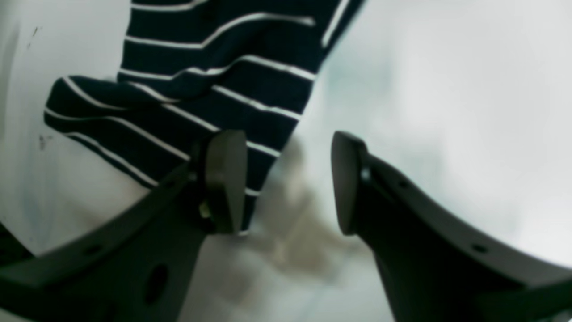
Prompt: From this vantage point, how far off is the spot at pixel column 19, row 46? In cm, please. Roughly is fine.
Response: 23 cm

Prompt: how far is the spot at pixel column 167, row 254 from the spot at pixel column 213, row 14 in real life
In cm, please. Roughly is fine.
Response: 15 cm

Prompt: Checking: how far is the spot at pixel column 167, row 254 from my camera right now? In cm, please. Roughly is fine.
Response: 7 cm

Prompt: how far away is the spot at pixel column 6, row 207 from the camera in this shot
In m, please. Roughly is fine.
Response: 0.21 m

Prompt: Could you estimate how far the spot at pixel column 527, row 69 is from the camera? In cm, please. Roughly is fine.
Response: 12 cm

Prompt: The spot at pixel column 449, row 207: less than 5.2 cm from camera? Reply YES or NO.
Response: NO

